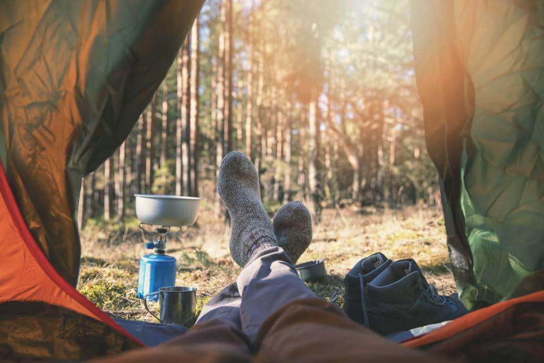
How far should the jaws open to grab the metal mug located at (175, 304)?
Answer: 0.3 feet.
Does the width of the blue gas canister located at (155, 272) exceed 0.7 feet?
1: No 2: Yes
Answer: 1
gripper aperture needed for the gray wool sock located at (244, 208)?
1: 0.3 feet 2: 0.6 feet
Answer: 1
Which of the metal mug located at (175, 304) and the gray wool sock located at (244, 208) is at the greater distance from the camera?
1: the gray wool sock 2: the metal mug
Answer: 1
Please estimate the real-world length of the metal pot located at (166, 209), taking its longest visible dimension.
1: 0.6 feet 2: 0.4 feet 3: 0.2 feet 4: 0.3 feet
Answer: 1
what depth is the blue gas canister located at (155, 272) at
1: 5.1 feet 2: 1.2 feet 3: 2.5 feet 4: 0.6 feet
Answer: 1
